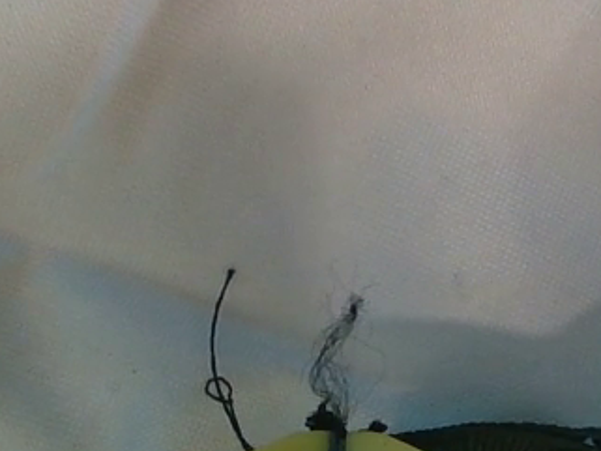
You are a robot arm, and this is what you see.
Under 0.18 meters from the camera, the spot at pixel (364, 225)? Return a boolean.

true

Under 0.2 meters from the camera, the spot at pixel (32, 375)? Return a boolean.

true

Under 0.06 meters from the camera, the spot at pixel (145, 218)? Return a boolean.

false

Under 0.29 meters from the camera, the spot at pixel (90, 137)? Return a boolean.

true

